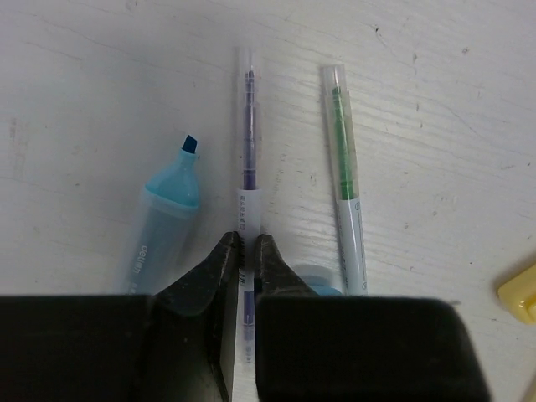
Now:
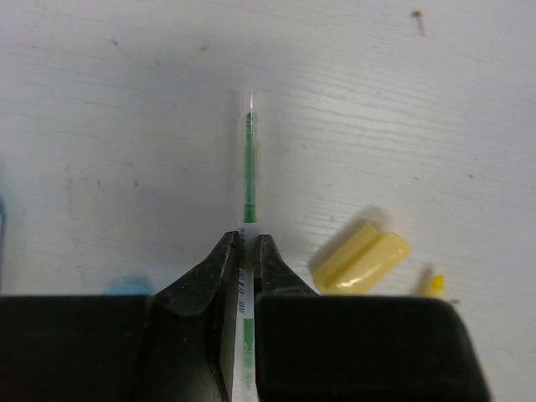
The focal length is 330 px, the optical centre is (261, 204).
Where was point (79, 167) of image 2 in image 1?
[299, 158]
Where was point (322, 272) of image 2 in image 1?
[521, 290]
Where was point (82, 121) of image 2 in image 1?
[317, 109]
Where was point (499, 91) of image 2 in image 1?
out of view
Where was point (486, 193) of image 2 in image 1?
out of view
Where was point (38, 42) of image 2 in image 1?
[296, 16]
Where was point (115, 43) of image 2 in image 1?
[379, 30]
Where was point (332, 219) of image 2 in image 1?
[532, 239]
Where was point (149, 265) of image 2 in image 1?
[339, 268]
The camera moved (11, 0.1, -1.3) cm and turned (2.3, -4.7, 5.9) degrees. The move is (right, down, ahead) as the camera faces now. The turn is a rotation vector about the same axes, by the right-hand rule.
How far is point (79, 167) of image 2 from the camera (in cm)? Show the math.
Same point in image 1: (299, 158)
Lens distortion: small
Without the rotation = (299, 158) rotated by (-2.3, 4.7, -5.9) degrees = (322, 166)
Disparity in x = 322 - 79 = 243 px
Pixels from centre = 322 - 261 = 61 px
Depth = (focal length · move right - pixels from centre · move ahead) / disparity = (330 · 11 - 61 · (-1.3)) / 243 = (3630 - (-79.3)) / 243 = 3709.3 / 243 = 15.3 cm
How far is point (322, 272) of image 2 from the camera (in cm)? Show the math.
Same point in image 1: (521, 290)
Lens distortion: small
Without the rotation = (521, 290) rotated by (-2.3, 4.7, -5.9) degrees = (580, 280)
Disparity in x = 580 - 322 = 258 px
Pixels from centre = 580 - 261 = 319 px
Depth = (focal length · move right - pixels from centre · move ahead) / disparity = (330 · 11 - 319 · (-1.3)) / 258 = (3630 - (-414.7)) / 258 = 4044.7 / 258 = 15.7 cm
